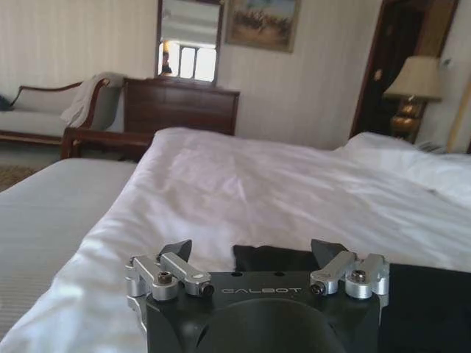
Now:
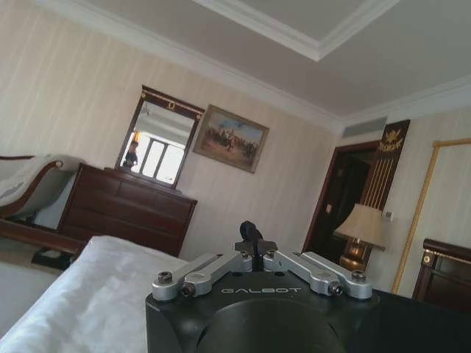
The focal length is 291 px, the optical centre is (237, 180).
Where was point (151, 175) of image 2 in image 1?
[189, 77]
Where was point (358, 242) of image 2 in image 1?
[412, 99]
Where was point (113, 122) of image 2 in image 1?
[140, 30]
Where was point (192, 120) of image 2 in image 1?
[216, 9]
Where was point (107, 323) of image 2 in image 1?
[189, 170]
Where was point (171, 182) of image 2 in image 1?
[210, 79]
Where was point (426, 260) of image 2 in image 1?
out of view
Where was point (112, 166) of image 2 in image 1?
[152, 76]
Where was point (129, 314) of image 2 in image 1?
[204, 165]
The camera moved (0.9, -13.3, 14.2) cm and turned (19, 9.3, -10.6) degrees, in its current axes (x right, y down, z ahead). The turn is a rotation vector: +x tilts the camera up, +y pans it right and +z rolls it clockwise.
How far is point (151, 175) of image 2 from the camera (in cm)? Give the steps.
Same point in image 1: (189, 77)
Lens distortion: small
Without the rotation = (189, 77) rotated by (-19, -9.3, 10.6) degrees = (154, 164)
Disparity in y = 164 - 175 = -11 px
Pixels from centre = 164 - 180 = -16 px
Depth = (focal length * move down - pixels from centre * move ahead) / disparity = (291 * (-13.3) - (-16) * 14.2) / (-11) = (-3870.3 - (-227.2)) / (-11) = -3643.1 / (-11) = 331.2 cm
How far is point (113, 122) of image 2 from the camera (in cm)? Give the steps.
Same point in image 1: (140, 30)
Lens distortion: small
Without the rotation = (140, 30) rotated by (-19, -9.3, 10.6) degrees = (119, 114)
Disparity in y = 114 - 122 = -8 px, too small to triangulate
Depth by eye ≈ 321.0 cm
